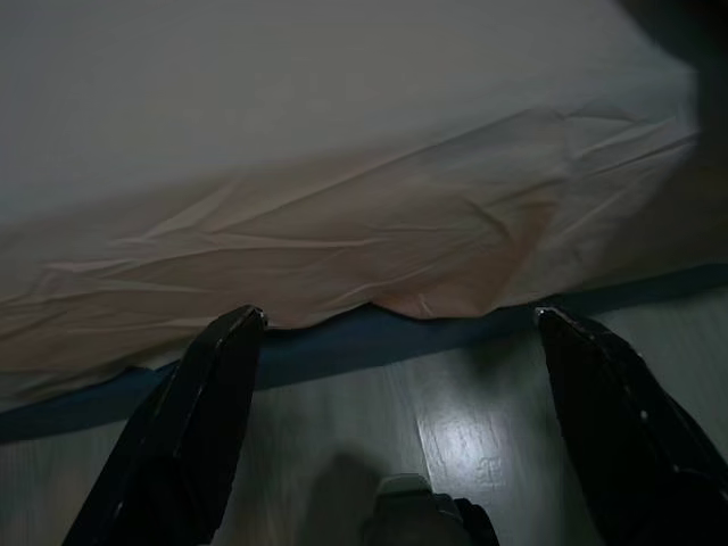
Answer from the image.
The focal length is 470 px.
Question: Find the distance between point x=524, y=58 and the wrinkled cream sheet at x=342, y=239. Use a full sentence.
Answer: The Euclidean distance from point x=524, y=58 to the wrinkled cream sheet at x=342, y=239 measures 136mm.

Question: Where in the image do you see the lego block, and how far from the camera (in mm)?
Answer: I can't tell, because I don't see any lego block.

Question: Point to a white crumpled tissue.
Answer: I can't find the white crumpled tissue in this picture.

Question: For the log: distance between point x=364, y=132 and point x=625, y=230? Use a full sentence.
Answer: The estimated distance from point x=625, y=230 to point x=364, y=132 is 169mm.

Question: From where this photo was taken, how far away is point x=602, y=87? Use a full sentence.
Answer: Point x=602, y=87 sits 235mm from the camera.

